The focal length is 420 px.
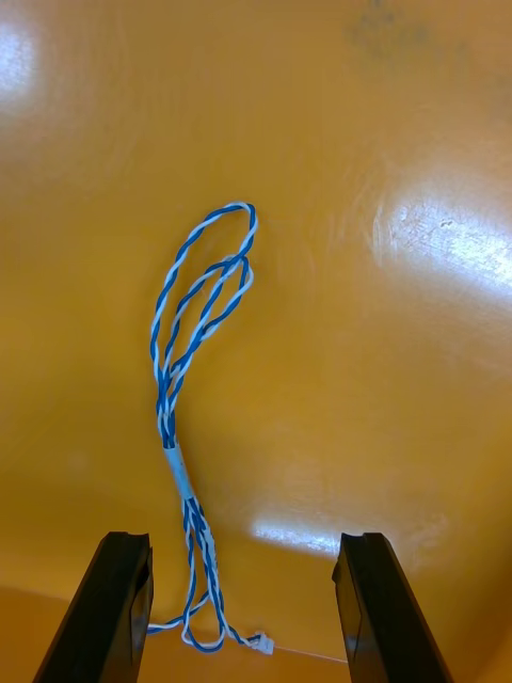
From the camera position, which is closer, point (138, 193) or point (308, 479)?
point (138, 193)

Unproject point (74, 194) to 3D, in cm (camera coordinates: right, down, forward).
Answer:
(-4.7, -4.0, 11.3)

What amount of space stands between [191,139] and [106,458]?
0.326 feet

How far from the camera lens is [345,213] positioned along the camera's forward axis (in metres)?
0.12

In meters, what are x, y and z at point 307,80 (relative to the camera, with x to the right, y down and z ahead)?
(0.016, -0.068, 0.109)

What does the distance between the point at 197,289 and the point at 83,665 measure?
8.7 cm

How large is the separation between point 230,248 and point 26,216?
0.06 meters

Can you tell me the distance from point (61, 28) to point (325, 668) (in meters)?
0.23

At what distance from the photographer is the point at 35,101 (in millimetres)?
106

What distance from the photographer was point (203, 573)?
0.15 metres

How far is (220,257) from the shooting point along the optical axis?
0.394 feet

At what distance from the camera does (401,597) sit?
0.08m

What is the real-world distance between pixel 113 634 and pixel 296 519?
0.270 ft

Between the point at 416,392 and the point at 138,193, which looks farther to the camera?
the point at 416,392

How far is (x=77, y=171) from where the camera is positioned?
11.2 cm

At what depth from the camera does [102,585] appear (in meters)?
0.09

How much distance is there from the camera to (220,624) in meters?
0.15

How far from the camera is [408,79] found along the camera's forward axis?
11.0 centimetres

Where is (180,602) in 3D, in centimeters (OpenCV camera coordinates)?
(-2.4, 9.6, 15.4)

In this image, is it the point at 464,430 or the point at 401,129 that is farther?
the point at 464,430

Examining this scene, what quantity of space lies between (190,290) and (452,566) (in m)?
0.14
